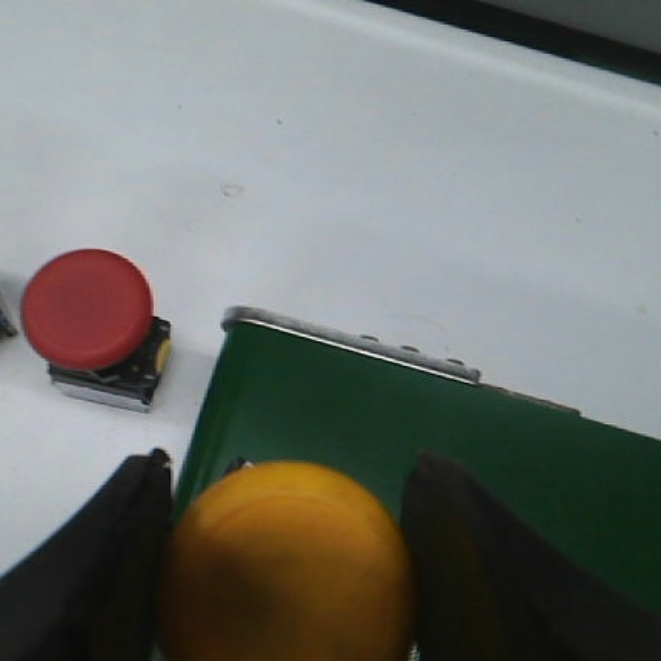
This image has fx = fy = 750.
Query: Quick check: is the red button too wide for fingers that open to 1.9 centimeters?
A) Yes B) No
Result: A
Query: For horizontal centring in the photo, must the red button travel left or right?
A) left B) right
Result: B
